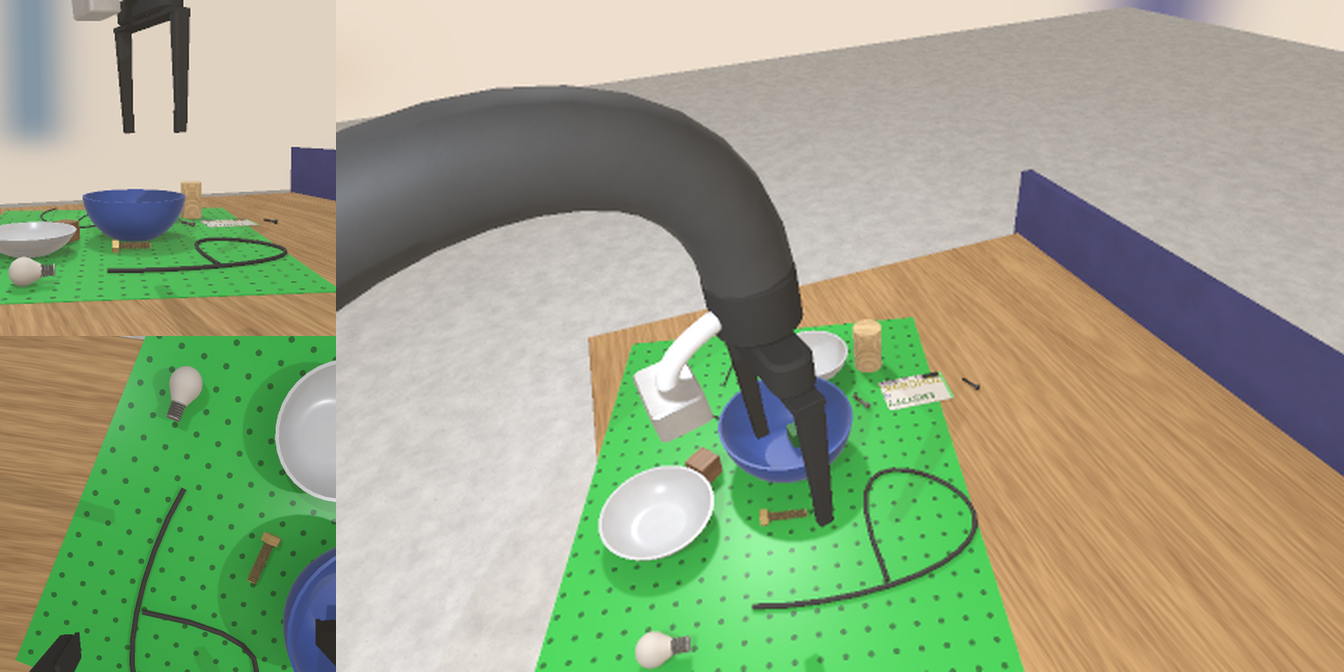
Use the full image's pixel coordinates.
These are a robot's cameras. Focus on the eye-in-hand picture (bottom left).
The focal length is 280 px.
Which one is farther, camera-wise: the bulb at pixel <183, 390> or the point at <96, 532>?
point at <96, 532>
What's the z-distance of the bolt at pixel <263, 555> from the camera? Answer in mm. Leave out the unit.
264
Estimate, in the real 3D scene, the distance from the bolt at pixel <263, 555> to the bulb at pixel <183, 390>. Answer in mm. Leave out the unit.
165
